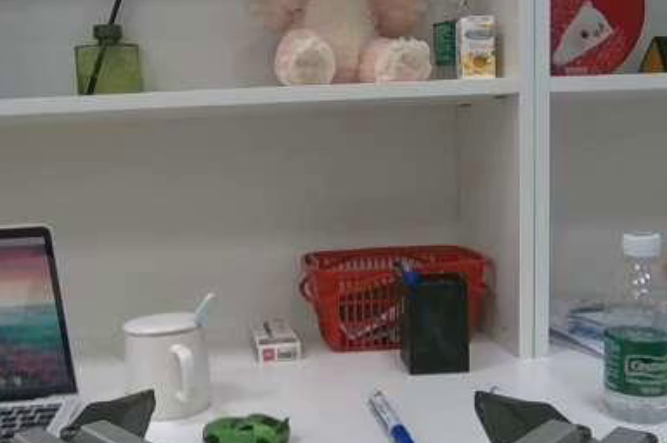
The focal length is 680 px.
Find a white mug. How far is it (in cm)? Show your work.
Position in the image: (165, 343)
Edges: (125, 357), (207, 357)
Size in pixels = 207 − 125 = 82 px
Physical size ≈ 8.4 cm
Distance from the camera = focal length × physical size / size in pixels = 680 × 8.4 / 82 = 69.7 cm
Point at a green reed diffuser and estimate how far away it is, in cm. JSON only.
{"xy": [108, 66], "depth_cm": 95.3}
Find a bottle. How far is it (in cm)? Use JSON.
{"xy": [640, 338], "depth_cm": 61.4}
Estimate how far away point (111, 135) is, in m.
1.004
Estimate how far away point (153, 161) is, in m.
1.012
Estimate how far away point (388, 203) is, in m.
1.044
